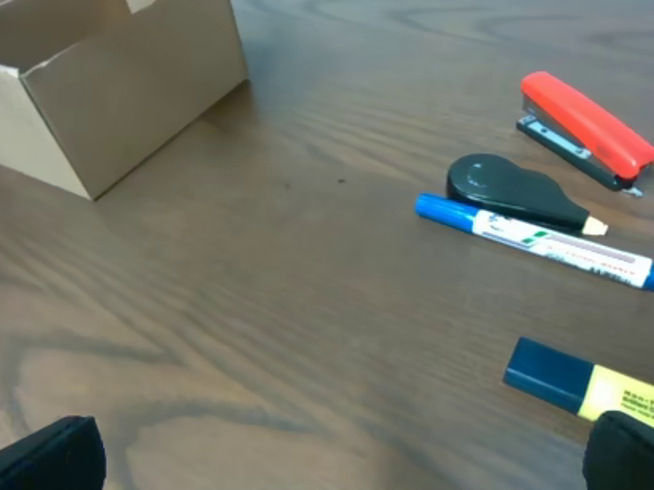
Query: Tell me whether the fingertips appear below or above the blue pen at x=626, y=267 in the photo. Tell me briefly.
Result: The fingertips appear below the blue pen at x=626, y=267 in the photo.
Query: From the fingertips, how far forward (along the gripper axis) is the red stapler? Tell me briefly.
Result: I'd say 10.3 inches.
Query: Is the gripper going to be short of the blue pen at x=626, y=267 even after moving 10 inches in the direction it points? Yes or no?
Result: No.
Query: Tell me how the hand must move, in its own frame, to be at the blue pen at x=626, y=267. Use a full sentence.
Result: Move the gripper 5.8 inches to the right, 1.5 inches down and 6.6 inches forward.
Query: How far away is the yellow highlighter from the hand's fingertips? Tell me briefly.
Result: 6.3 inches away.
